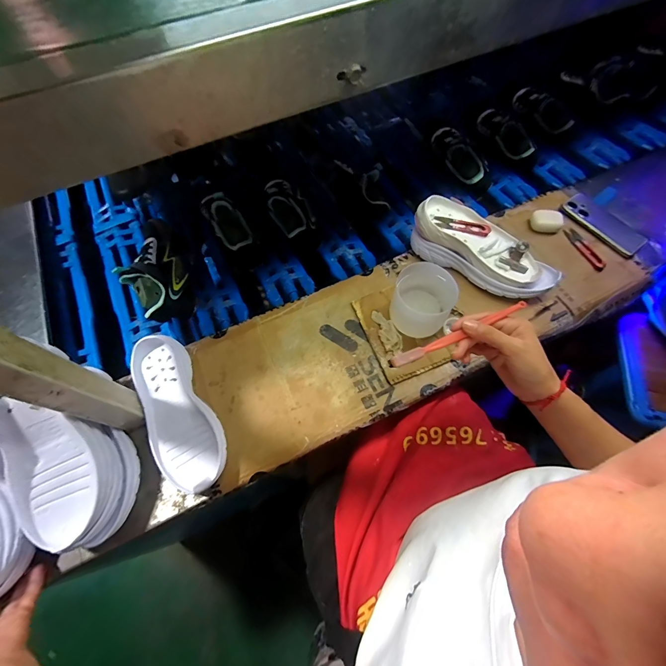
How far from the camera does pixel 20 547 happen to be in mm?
409

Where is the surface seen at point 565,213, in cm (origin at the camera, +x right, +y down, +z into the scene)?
(45.8, -23.6, 64.7)

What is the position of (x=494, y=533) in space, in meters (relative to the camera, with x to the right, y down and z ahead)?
(0.124, 0.154, 0.251)

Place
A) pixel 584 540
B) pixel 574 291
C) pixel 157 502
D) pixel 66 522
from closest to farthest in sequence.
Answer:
pixel 584 540
pixel 66 522
pixel 157 502
pixel 574 291

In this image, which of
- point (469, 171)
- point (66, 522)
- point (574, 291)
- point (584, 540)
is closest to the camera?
point (584, 540)

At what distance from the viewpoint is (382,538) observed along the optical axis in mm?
444

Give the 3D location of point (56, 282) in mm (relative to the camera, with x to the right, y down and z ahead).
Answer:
(-571, -104, 677)

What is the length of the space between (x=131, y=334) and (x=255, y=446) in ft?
1.141

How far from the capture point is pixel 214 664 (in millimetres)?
987

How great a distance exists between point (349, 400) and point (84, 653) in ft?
4.148

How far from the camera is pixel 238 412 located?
0.508 metres

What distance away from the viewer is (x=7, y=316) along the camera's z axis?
1.977 ft

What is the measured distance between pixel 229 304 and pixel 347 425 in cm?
33.2

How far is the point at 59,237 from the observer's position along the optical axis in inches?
28.71

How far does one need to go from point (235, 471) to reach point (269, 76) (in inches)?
18.79

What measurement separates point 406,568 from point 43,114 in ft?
1.556

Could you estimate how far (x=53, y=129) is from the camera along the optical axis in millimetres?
281

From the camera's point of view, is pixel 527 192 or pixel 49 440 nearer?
pixel 49 440

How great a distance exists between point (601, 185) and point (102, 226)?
111.0cm

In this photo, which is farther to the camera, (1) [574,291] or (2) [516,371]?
(1) [574,291]

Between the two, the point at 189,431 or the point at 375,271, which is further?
the point at 375,271

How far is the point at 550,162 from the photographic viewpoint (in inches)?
30.65

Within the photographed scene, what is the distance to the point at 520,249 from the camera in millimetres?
549
